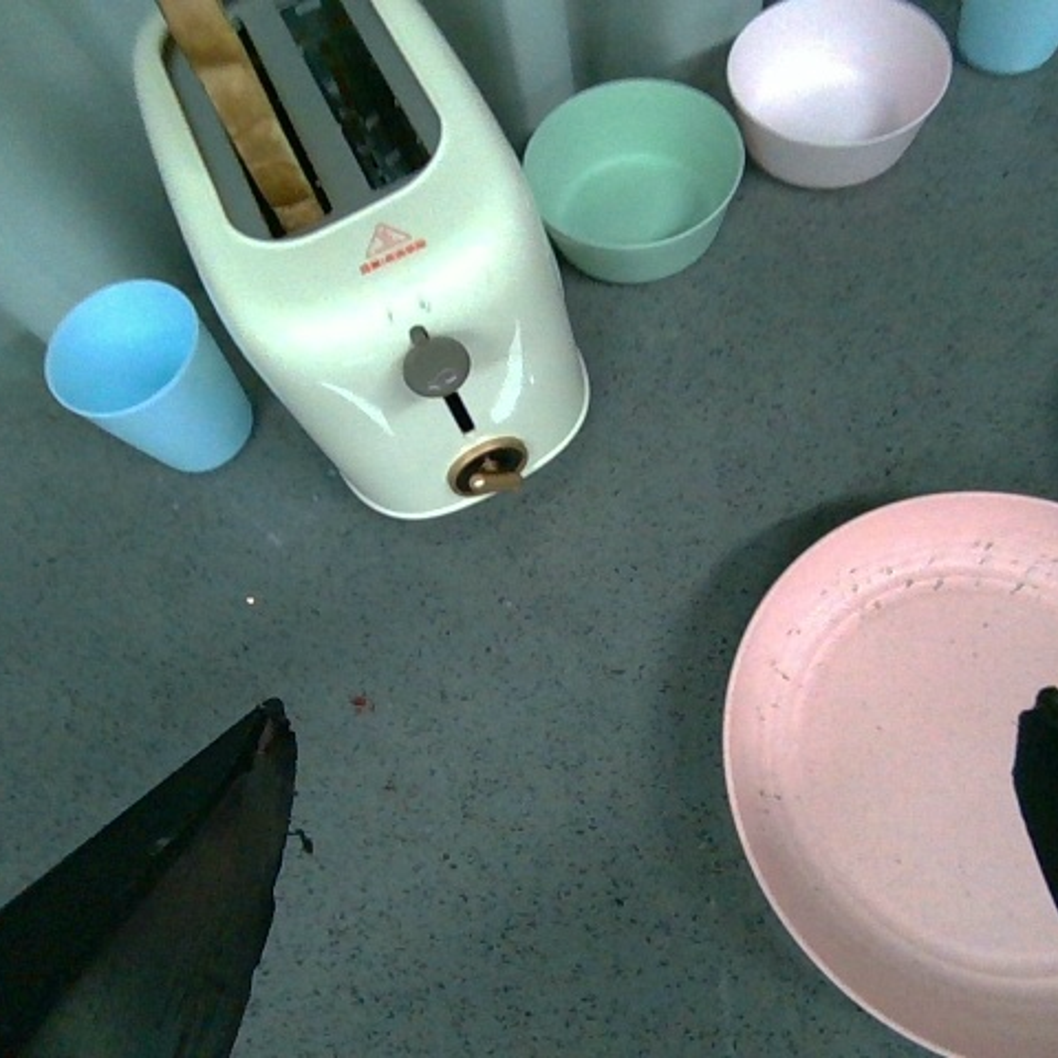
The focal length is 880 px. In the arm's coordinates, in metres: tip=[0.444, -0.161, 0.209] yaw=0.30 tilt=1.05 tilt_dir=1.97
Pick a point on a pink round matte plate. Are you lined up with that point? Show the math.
Pink round matte plate: at (900, 649)
Where the gripper would land if it went straight down: (692, 951)
Error right in the image ≈ 0.099 m
Error up in the image ≈ 0.122 m
Image right, in the arm's axes = (cos(yaw), sin(yaw)) = (cos(0.30), sin(0.30)) = (0.955, 0.296)
Image up, in the arm's axes = (-sin(yaw), cos(yaw)) = (-0.296, 0.955)
Move = error right × image right + error up × image up = 0.099 × (0.955, 0.296) + 0.122 × (-0.296, 0.955) = (0.058, 0.146) m
Goal = tip + move = (0.444, -0.161) + (0.058, 0.146) = (0.502, -0.015) m
Length of the move = √(0.058² + 0.146²) = 0.157 m
Lined up (within 0.02 m)? 0.157 ≥ 0.02, so no
